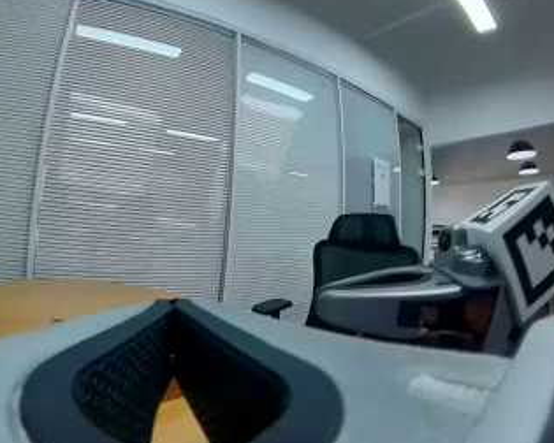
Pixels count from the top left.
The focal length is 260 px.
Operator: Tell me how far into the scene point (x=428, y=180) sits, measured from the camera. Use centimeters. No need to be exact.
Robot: 376 centimeters
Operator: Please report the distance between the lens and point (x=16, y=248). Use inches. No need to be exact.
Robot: 35 inches
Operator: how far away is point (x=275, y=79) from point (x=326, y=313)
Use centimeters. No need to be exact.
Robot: 203 centimeters
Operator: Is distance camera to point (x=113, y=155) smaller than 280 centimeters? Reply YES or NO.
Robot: YES
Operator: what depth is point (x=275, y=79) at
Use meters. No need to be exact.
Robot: 1.88 meters
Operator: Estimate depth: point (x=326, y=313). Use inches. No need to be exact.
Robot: 8 inches
